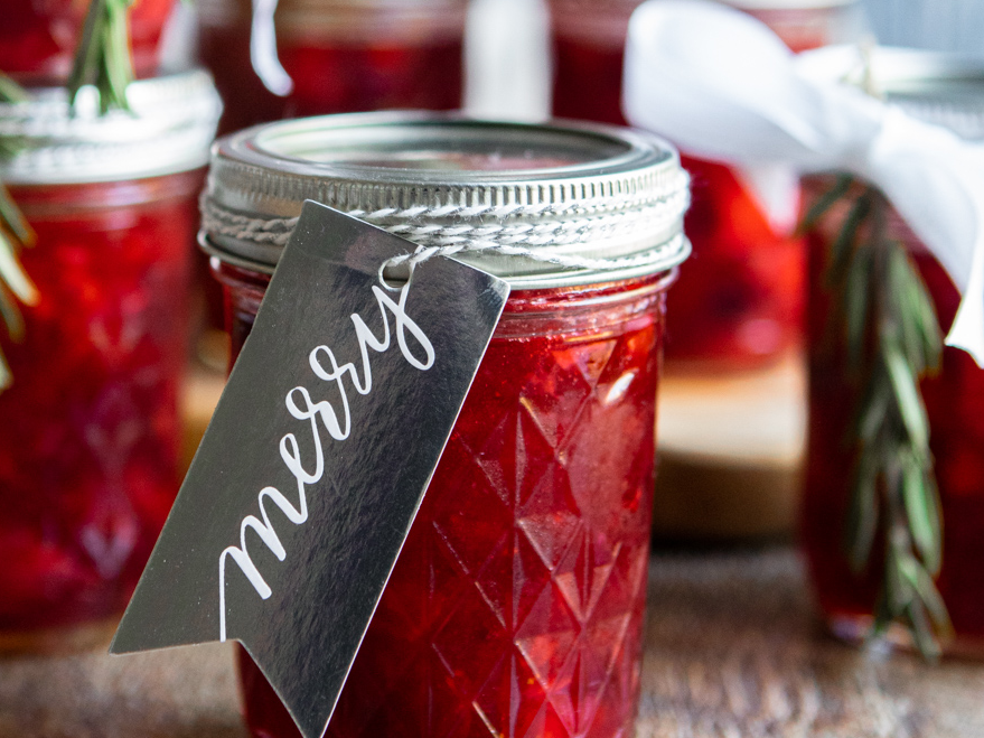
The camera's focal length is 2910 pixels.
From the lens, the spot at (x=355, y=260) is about 416 millimeters away.
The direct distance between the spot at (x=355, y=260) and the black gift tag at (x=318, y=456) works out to 28 millimeters.
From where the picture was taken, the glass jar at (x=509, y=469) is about 424 millimeters away.
